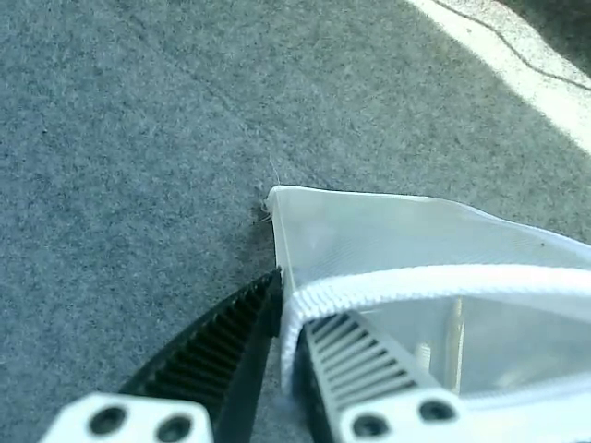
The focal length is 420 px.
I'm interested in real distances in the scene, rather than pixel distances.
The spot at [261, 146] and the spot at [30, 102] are 6.9 inches apart.
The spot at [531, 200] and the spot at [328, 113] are 6.4 inches apart.
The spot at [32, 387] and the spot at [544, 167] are 15.5 inches apart.
